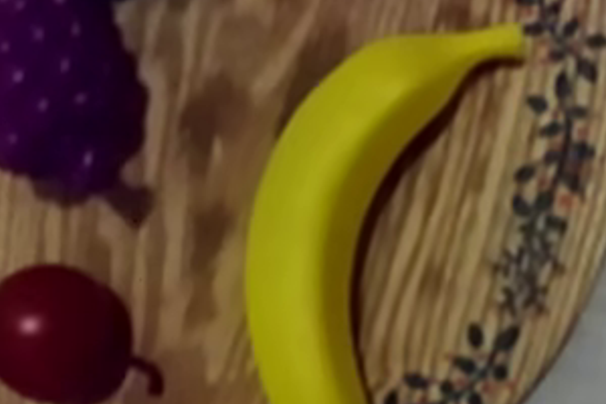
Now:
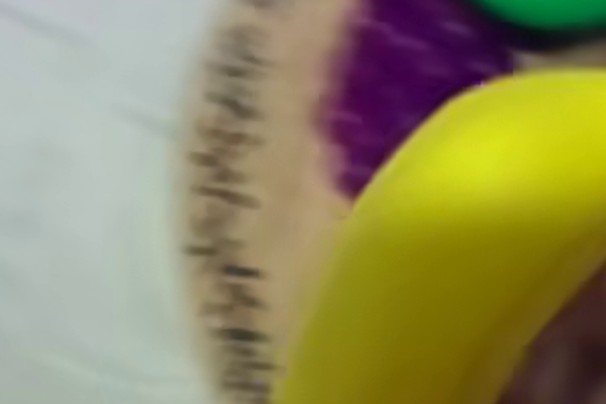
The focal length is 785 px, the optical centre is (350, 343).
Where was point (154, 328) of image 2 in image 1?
out of view
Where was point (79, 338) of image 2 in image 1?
out of view
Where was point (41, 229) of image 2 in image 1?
out of view
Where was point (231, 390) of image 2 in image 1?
out of view
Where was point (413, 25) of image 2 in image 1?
out of view
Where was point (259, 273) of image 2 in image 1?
out of view
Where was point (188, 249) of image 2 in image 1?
out of view
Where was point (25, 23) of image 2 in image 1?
out of view
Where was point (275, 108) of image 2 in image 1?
out of view
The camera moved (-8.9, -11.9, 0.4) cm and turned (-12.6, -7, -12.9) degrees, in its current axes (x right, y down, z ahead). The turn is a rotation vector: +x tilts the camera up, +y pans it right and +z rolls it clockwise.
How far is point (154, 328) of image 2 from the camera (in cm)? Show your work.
Same point in image 1: out of view, so can't triangulate
Estimated depth ≈ 34.7 cm
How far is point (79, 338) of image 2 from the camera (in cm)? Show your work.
Same point in image 1: out of view, so can't triangulate
Estimated depth ≈ 36.6 cm
